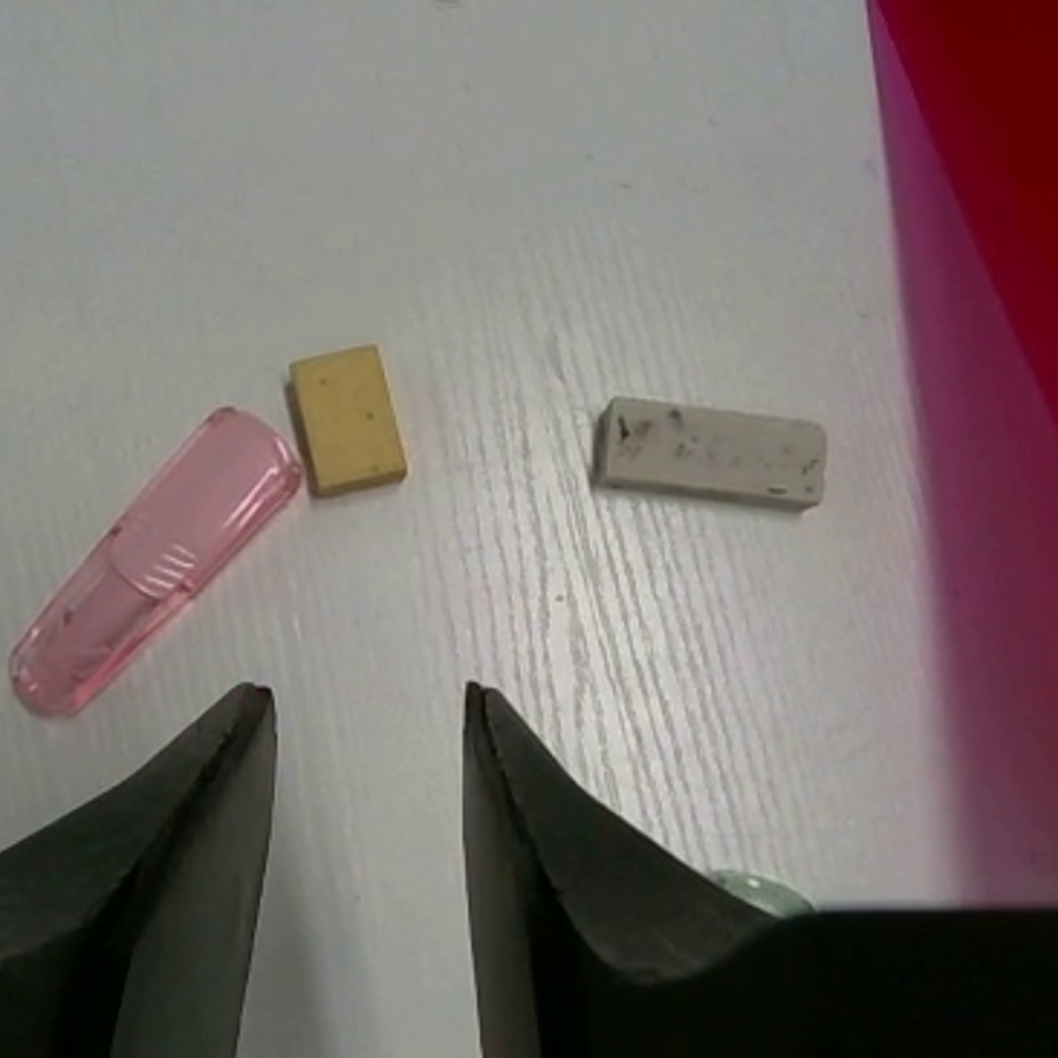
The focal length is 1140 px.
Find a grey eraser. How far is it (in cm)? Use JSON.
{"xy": [709, 449], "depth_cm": 27.6}
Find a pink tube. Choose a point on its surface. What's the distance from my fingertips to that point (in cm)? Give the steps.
Where the fingertips would meet: pixel (366, 715), depth ~ 14.9 cm
Pink tube: pixel (154, 562), depth ~ 26.7 cm
Forward = object depth - fingertip depth = 26.7 - 14.9 = 11.8 cm
Right of the fingertips ~ -5.5 cm
Down from the fingertips ~ -2.3 cm
Total distance = sqrt(forward**2 + right**2 + down**2) = sqrt(11.8**2 + (-5.5)**2 + (-2.3)**2) = 13.2 cm
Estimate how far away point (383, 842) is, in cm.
27.0
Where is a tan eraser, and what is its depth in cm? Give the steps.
Position in the image: (351, 417)
Edges: (327, 353), (359, 491)
Apparent size = sqrt((359 - 327)**2 + (491 - 353)**2) = 142 px
True size ~ 3.5 cm
Distance from the camera = focal length * true size / apparent size = 1140 * 3.5 / 142 = 28.1 cm
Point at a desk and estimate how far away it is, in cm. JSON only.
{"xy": [212, 140], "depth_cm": 29.5}
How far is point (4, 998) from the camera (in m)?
0.053
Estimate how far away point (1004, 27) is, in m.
0.297
